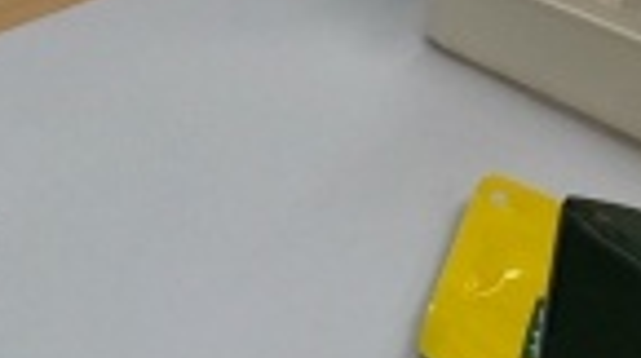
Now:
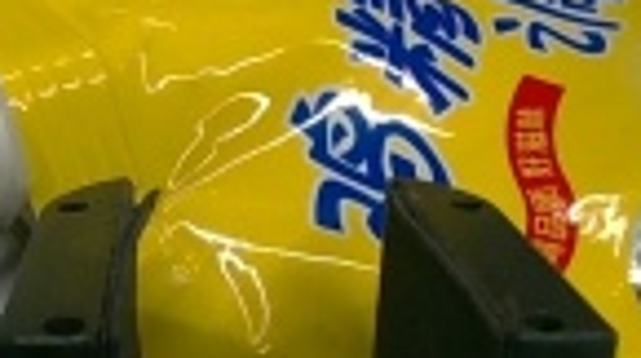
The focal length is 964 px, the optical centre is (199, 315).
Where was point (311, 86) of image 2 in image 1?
out of view
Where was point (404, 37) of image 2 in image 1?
out of view
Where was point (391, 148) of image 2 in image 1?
out of view
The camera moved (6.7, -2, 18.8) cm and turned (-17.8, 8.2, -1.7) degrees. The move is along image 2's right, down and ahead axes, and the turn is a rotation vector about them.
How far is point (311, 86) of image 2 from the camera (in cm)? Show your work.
Match in image 1: out of view, so can't triangulate
Depth by eye ≈ 11.1 cm
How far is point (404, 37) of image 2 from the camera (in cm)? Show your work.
Match in image 1: out of view, so can't triangulate
Depth by eye ≈ 12.0 cm
